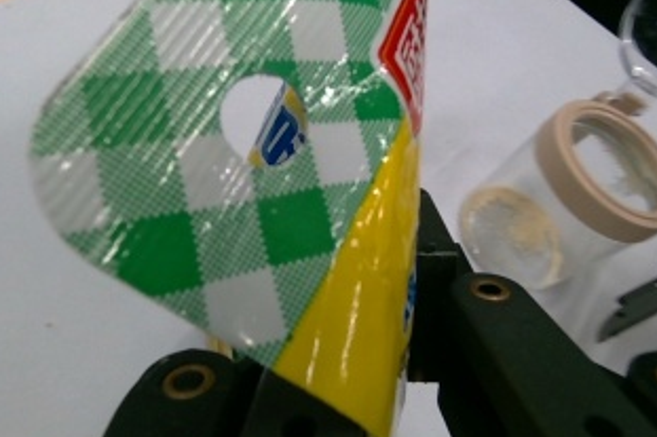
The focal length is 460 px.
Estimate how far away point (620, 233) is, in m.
0.22
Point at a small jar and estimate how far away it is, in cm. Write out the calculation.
Position in the image: (584, 195)
Opposite edges: (517, 151), (611, 252)
Size in the image = sqrt((611 - 517)^2 + (252 - 151)^2) = 138 px
True size ≈ 7.0 cm
Distance = focal length * true size / size in the image = 460 * 7.0 / 138 = 23.3 cm
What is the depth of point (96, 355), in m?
0.20
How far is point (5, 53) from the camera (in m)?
0.25
